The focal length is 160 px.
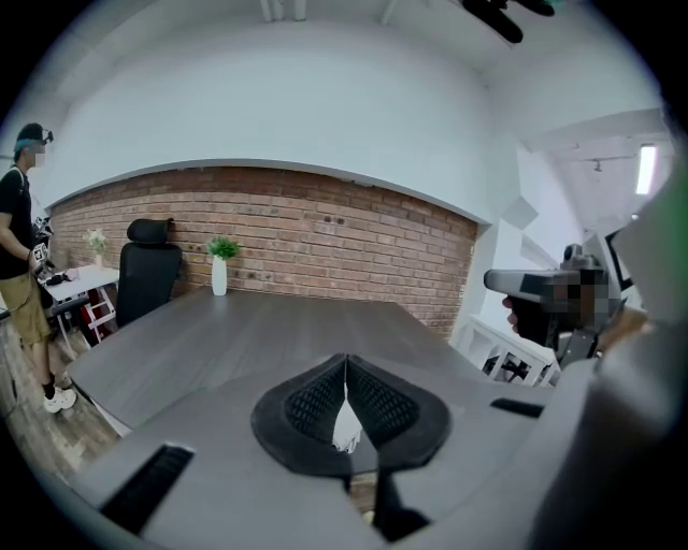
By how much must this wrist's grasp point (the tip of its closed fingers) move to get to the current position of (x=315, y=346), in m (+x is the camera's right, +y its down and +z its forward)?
(-0.098, 0.179, 0.384)

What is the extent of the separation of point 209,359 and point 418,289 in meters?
1.150

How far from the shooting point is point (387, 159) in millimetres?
722

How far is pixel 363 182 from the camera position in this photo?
2.623ft

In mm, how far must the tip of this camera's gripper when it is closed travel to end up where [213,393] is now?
372

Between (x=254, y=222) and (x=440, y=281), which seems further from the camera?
(x=440, y=281)

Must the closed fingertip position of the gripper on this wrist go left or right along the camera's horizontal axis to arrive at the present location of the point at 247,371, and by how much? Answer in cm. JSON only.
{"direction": "left", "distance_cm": 24.6}

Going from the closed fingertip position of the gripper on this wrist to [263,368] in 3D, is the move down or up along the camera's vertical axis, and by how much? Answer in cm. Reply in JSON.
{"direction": "down", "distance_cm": 18.9}

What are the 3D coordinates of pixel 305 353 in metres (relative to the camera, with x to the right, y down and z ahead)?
(-0.112, 0.237, 0.448)

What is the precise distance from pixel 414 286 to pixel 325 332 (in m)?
0.733

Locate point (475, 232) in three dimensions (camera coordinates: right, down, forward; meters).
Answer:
(1.064, -0.338, 1.075)

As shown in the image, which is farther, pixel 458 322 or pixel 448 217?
pixel 458 322

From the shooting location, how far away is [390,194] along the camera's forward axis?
896mm

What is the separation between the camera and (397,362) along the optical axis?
18.06 inches

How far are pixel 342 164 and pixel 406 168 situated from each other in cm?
35.3

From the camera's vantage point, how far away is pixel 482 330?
823mm

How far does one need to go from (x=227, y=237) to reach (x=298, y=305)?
1.818 ft

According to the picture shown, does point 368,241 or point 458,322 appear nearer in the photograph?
point 368,241

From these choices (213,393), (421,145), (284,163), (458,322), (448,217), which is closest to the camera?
(213,393)

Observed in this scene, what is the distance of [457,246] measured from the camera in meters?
1.060

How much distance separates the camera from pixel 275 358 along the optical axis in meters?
0.404

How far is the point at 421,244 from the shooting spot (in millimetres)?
999

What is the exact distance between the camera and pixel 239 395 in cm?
26.1

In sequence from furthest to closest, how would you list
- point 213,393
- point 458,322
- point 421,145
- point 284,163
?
point 458,322, point 421,145, point 284,163, point 213,393

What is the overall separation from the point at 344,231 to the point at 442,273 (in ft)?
2.539

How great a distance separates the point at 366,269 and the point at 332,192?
18.80 inches

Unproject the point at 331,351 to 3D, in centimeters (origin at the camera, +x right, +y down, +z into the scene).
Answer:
(-3.7, 24.2, 47.7)
